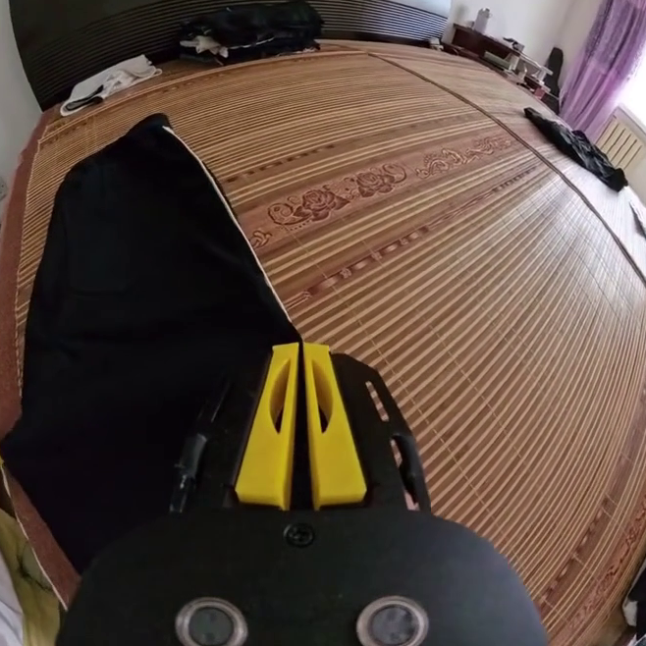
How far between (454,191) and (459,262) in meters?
0.181

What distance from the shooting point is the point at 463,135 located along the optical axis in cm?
59.1

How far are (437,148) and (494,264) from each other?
0.331 metres

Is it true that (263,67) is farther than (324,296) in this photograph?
Yes

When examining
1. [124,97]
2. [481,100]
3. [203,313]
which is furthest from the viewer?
[481,100]

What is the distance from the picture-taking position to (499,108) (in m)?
0.776

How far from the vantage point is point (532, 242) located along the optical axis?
44.7 cm

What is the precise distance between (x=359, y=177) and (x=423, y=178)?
0.440ft

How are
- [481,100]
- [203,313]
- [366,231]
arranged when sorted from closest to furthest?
1. [203,313]
2. [366,231]
3. [481,100]

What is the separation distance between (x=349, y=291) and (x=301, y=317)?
74mm

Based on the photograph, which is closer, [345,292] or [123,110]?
[345,292]

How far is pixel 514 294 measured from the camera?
38.9 centimetres

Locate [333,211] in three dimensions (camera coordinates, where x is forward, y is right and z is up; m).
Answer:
(0.412, 0.017, 0.174)

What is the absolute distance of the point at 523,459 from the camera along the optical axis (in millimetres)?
285

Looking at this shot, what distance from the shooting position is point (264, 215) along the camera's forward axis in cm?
39.5

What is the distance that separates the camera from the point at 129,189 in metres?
0.350

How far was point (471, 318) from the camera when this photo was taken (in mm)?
361

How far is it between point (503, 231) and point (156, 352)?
23.20 inches

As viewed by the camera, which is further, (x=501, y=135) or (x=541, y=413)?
(x=501, y=135)

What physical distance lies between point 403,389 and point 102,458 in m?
0.340

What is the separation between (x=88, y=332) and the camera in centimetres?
25.6

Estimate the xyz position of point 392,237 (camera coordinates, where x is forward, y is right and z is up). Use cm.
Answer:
(40.3, 10.7, 13.0)

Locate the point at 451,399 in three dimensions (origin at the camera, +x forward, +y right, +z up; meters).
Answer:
(0.312, 0.157, -0.093)
